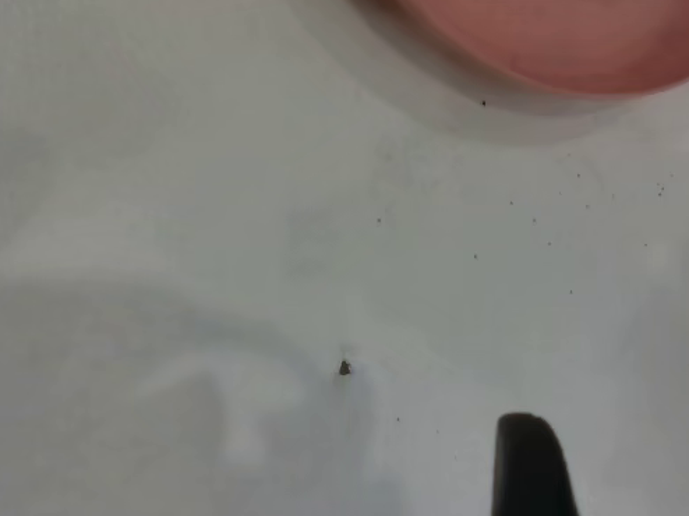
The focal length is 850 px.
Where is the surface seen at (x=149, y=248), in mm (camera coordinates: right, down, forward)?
(-58, -3, 260)

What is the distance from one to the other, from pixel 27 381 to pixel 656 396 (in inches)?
8.79

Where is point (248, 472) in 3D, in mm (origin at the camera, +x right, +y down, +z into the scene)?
(-29, 66, 264)

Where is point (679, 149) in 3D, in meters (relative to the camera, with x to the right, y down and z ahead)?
(0.134, -0.043, 0.340)

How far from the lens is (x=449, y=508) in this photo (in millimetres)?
289

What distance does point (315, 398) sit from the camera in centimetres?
27.5

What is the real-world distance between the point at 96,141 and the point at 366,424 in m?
0.12

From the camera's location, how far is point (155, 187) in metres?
0.26

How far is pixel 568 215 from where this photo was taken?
0.32m

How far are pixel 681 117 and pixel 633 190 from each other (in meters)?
0.04

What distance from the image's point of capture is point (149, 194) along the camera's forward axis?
0.26m

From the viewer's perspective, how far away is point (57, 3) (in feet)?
0.85

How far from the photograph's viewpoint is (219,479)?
0.854 feet

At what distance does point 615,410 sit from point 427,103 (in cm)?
13.4

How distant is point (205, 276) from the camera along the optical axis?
266 mm

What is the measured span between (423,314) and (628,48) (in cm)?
12.6

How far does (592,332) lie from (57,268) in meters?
0.19

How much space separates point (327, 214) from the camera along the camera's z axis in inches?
11.13
